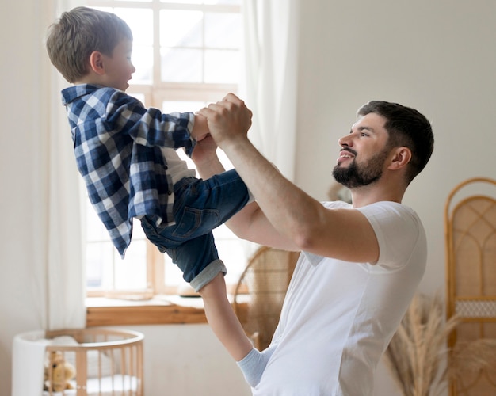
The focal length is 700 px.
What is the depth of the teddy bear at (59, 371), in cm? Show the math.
Opposite edges: (59, 351), (59, 391)
Actual size ≈ 20.7 cm
Apparent size = 391 - 351 = 40 px
Depth = focal length · actual size / apparent size = 700 · 20.7 / 40 = 362.2 cm
